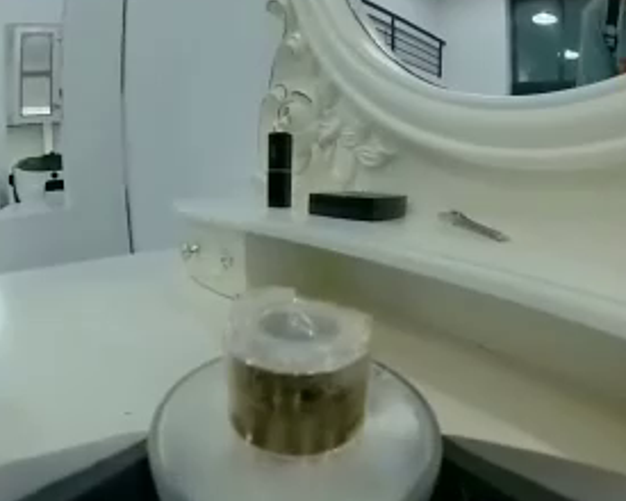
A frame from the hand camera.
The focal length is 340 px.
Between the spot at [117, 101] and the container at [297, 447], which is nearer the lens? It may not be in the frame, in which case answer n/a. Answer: the container at [297, 447]
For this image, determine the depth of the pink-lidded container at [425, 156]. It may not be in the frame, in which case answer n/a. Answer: n/a
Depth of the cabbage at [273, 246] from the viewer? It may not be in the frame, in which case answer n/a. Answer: n/a
